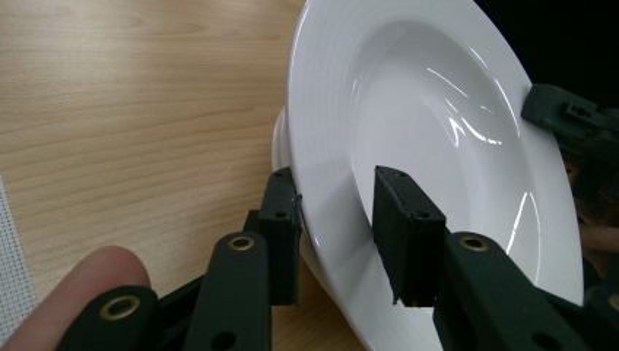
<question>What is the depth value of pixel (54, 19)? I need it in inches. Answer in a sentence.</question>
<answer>The depth of pixel (54, 19) is 7.6 in.</answer>
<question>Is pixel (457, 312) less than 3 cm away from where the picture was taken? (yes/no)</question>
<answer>No.</answer>
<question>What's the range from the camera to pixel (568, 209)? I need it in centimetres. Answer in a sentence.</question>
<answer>Along the camera's viewing axis, pixel (568, 209) is 19.5 cm out.</answer>
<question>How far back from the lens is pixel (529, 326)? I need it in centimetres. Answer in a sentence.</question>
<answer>Seen from the camera, pixel (529, 326) lies at a depth of 4.7 cm.</answer>
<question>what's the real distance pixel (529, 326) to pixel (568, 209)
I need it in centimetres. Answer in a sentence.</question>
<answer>As the crow flies, pixel (529, 326) to pixel (568, 209) is 19.6 cm.</answer>
